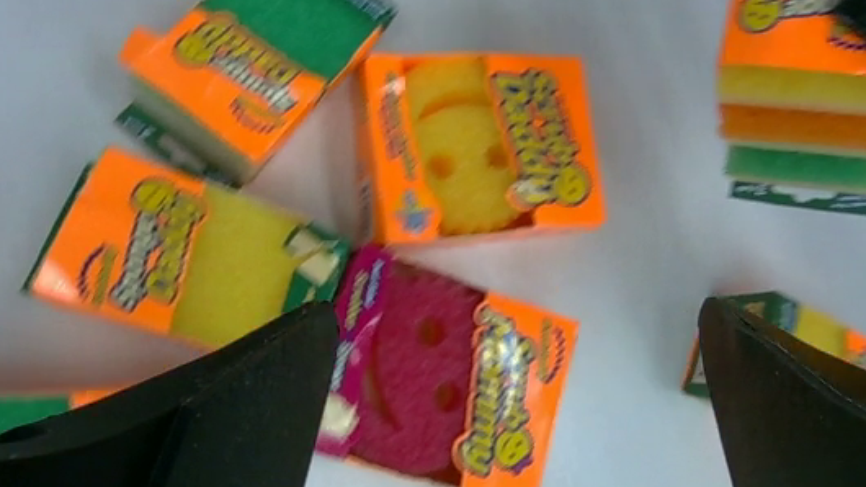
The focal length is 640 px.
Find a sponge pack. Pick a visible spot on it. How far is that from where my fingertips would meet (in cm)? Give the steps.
Where the fingertips would meet: pixel (515, 317), depth: about 14.9 cm
Sponge pack: pixel (226, 85), depth: about 30.0 cm
Forward = object depth - fingertip depth = 30.0 - 14.9 = 15.1 cm
Right of the fingertips: about -13.6 cm
Down from the fingertips: about -9.0 cm
Straight-line distance = sqrt(forward^2 + right^2 + down^2) = sqrt(15.1^2 + (-13.6)^2 + (-9.0)^2) = 22.2 cm
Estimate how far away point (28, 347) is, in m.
0.30
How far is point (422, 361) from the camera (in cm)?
32.7
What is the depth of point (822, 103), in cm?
25.7
